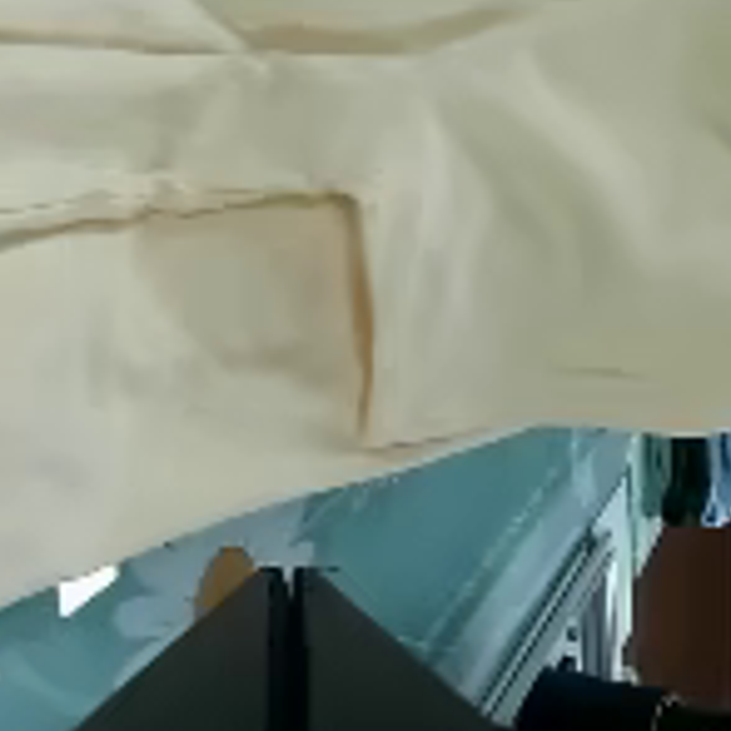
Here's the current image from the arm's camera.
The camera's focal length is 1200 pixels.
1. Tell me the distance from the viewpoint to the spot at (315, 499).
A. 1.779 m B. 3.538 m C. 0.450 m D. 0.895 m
C
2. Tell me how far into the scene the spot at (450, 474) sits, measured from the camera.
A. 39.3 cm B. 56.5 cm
B
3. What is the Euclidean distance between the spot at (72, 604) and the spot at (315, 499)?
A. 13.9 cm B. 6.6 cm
A
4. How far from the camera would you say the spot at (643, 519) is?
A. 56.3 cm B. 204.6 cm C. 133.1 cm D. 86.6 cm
D
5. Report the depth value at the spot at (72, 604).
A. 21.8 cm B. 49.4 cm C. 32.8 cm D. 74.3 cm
C
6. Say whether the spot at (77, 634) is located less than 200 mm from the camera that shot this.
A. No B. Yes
A
